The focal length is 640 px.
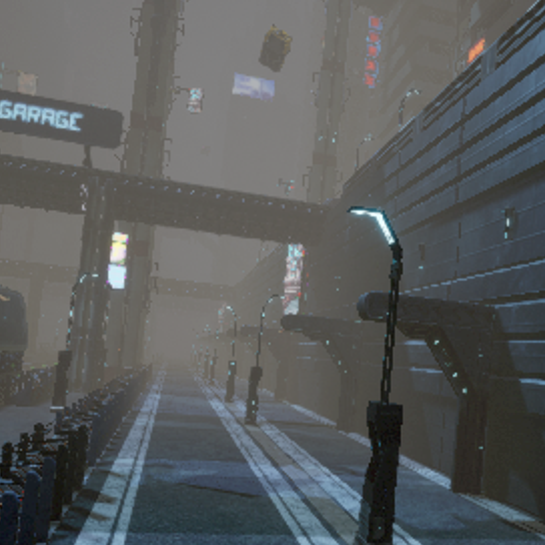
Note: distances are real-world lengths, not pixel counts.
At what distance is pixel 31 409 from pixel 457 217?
18446mm

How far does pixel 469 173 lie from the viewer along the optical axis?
1934 cm

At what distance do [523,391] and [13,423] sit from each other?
16.8 meters

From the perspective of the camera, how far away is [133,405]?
31.2m

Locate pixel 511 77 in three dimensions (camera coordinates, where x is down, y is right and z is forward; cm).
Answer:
(-526, 660, 1728)

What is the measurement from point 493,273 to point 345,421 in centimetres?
1316

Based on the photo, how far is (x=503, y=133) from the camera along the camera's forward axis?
56.7 ft

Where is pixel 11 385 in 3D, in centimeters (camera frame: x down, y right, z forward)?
(523, -1147, 3000)

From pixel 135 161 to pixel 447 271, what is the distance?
3213cm

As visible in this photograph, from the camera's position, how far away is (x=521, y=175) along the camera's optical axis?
1607 centimetres

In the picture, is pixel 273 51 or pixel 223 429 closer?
pixel 223 429

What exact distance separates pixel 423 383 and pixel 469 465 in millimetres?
4802

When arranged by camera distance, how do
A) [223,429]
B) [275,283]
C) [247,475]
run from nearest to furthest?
[247,475], [223,429], [275,283]

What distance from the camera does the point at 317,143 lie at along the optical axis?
61.1 meters

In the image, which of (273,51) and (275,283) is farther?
(275,283)

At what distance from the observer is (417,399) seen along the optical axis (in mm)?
21364

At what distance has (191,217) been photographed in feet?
125

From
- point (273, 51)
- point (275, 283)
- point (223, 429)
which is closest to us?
point (223, 429)

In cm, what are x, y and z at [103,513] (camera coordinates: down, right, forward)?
(439, -298, 1166)

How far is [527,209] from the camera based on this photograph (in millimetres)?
15815

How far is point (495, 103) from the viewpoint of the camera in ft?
59.2

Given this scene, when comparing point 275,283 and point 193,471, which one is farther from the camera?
point 275,283

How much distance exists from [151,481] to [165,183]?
25122 millimetres
